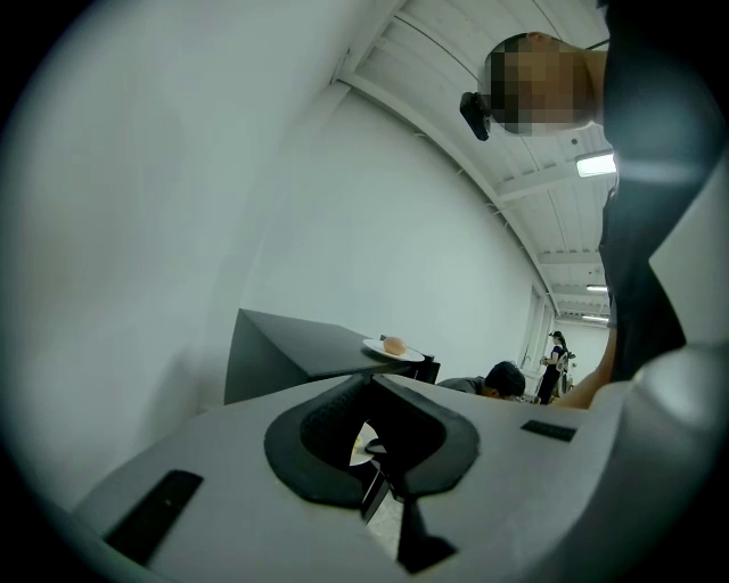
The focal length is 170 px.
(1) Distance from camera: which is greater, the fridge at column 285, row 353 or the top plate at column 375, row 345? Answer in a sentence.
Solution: Given the fridge at column 285, row 353 and the top plate at column 375, row 345, the farther one from the lens is the top plate.
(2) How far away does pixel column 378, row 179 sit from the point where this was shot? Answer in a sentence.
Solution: Along the camera's viewing axis, pixel column 378, row 179 is 1.002 m out.
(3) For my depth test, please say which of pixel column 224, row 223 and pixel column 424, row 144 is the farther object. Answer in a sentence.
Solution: Between pixel column 224, row 223 and pixel column 424, row 144, the one lying at greater depth is pixel column 424, row 144.
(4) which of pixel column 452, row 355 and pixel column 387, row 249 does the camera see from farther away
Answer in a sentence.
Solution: Between pixel column 452, row 355 and pixel column 387, row 249, the one lying at greater depth is pixel column 452, row 355.
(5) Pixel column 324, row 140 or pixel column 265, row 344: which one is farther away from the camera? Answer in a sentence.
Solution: Seen from the camera, of pixel column 324, row 140 and pixel column 265, row 344 the further one is pixel column 324, row 140.
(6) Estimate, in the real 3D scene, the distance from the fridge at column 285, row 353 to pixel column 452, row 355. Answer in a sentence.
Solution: Going straight from the fridge at column 285, row 353 to pixel column 452, row 355 covers 1.585 m.
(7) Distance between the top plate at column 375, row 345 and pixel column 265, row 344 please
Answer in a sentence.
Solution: A straight line from the top plate at column 375, row 345 to pixel column 265, row 344 would be 0.256 m long.
